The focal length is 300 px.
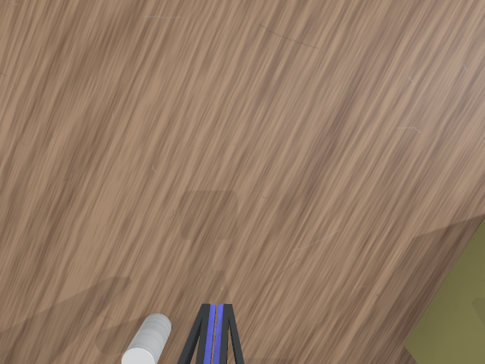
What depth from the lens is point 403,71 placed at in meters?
0.189

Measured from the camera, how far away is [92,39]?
192mm

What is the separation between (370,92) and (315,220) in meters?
0.089

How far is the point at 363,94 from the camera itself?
0.191m

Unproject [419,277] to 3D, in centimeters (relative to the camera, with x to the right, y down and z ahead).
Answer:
(12.1, 6.5, 20.3)

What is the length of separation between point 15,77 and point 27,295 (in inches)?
5.97

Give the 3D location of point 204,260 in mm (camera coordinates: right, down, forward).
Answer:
(-27, 55, 206)

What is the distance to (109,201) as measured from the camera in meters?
0.203

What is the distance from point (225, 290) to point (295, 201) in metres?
0.079

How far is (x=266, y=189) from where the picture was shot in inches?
7.84

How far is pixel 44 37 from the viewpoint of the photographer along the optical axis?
192mm

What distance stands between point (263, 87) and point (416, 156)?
0.354ft

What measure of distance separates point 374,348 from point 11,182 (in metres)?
0.278

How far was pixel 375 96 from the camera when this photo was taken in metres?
0.191

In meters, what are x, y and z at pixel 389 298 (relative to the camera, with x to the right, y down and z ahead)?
(0.102, 0.081, 0.205)

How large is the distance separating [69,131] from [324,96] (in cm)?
16.9

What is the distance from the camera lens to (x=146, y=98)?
0.639 ft

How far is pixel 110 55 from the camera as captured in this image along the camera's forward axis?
192 millimetres
